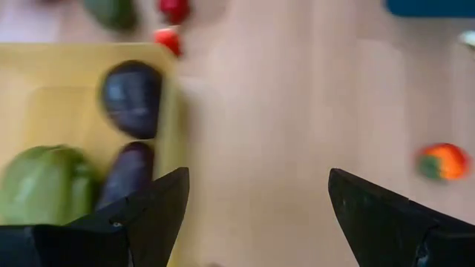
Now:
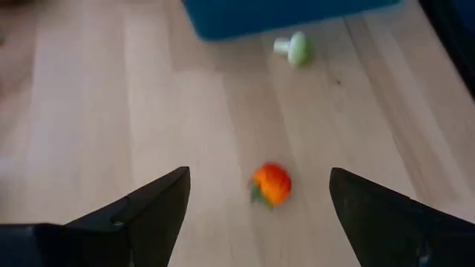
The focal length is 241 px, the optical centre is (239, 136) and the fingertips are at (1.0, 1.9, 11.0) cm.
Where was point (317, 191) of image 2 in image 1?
out of view
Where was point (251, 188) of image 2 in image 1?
[419, 164]
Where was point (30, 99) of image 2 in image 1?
[224, 32]
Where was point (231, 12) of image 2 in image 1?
out of view
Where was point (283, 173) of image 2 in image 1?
[459, 153]
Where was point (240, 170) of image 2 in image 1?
[408, 145]
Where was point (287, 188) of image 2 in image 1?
[463, 166]
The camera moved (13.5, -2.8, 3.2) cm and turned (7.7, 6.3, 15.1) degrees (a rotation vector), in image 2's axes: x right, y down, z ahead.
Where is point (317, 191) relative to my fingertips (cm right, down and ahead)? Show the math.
Same point in image 1: out of view, so can't triangulate
Depth by eye ≈ 20.5 cm
Right of the camera = (x - centre x) × depth / focal length = (317 - 239) × 20.5 / 241 = 6.6 cm
Down from the camera = (y - centre y) × depth / focal length = (191 - 136) × 20.5 / 241 = 4.7 cm
Offset = (right, down, depth) - fingertips = (6.6, 4.7, 20.5) - (1.0, 1.9, 11.0) = (5.6, 2.8, 9.5) cm
Between the fingers? no
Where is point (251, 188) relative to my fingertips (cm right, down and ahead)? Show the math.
Same point in image 1: (419, 164)
Lens distortion: small
Corrected for the turn = (419, 164) rotated by (-7.7, -6.3, -15.1) degrees = (388, 152)
Shift in x = 388 - 251 = 137 px
Pixels from centre = 388 - 239 = 149 px
Depth = (focal length × move right - pixels from centre × move ahead) / shift = (241 × 13.5 - 149 × 3.2) / 137 = (3253.5 - 476.8) / 137 = 2776.7 / 137 = 20.3 cm
Right of the camera = (x - centre x) × depth / focal length = (251 - 239) × 20.3 / 241 = 1.0 cm
Down from the camera = (y - centre y) × depth / focal length = (188 - 136) × 20.3 / 241 = 4.4 cm
Offset = (right, down, depth) - fingertips = (1.0, 4.4, 20.3) - (1.0, 1.9, 11.0) = (0.0, 2.5, 9.3) cm
Between the fingers? no
